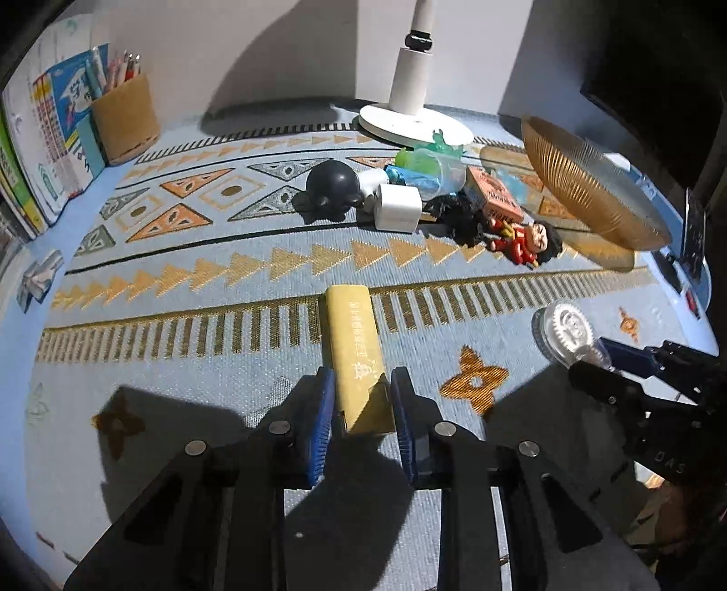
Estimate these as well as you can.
Carrying the long yellow bar to the dispenser means a horizontal move to the right in the frame.
In this picture, the dispenser is positioned, with respect to the patterned blue cloth at <191, 364>, to the right.
